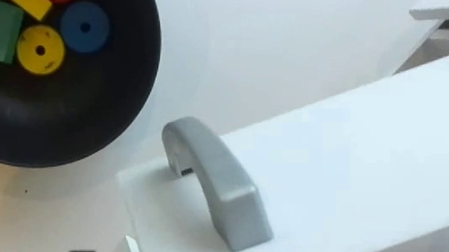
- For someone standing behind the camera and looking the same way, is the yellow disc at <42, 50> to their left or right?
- left
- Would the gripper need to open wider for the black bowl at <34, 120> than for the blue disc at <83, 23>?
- yes
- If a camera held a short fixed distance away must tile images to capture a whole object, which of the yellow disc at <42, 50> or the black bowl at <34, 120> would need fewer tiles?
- the yellow disc
